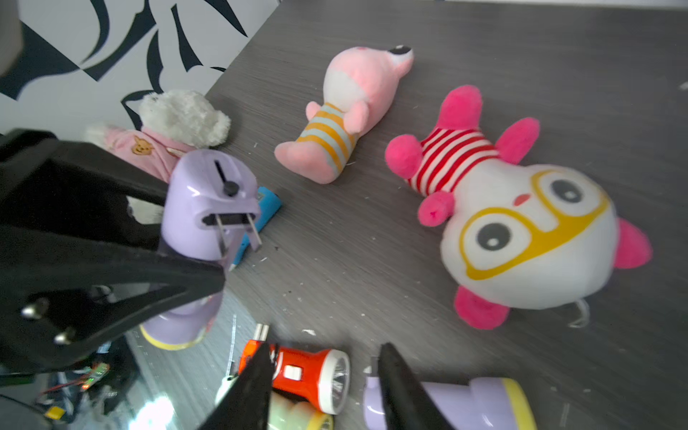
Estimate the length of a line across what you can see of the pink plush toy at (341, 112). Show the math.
Actual size ≈ 17.2 cm
Edge pixels: (301, 175), (382, 50)
Size in pixels = √((382 - 301)² + (175 - 50)²) = 149 px
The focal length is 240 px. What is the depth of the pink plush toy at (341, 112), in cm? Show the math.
Depth = focal length × actual size / size in pixels = 240 × 17.2 / 149 = 27.7 cm
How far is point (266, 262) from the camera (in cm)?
33.3
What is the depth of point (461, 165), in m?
0.22
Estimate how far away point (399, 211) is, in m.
0.29
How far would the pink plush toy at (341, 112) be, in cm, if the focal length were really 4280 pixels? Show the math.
Depth = focal length × actual size / size in pixels = 4280 × 17.2 / 149 = 494.1 cm
